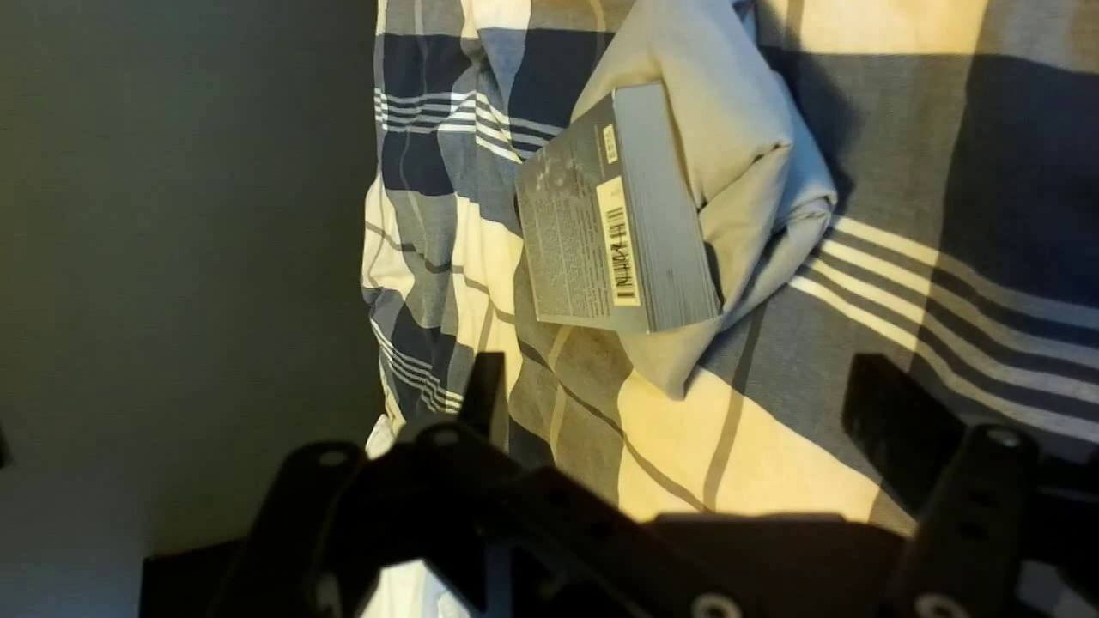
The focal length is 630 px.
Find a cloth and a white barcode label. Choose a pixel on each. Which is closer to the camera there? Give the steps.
Cloth: pixel (761, 187), depth: about 23.3 cm
White barcode label: pixel (608, 191), depth: about 28.5 cm
Comparison: 23.3 < 28.5
Closer to the camera: cloth
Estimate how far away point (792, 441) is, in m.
0.284
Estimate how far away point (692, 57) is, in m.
0.250
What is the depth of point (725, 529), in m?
0.094
